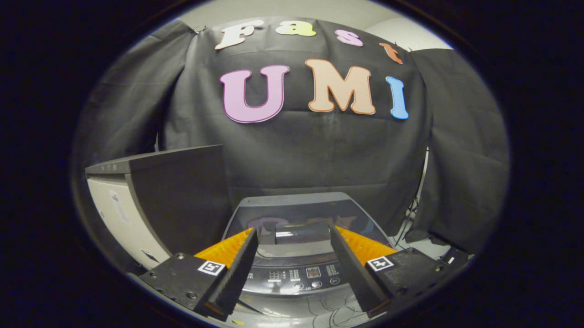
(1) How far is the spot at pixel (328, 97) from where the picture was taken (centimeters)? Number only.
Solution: 46.1
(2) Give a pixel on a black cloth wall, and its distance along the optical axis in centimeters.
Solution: (319, 150), 49.6 cm
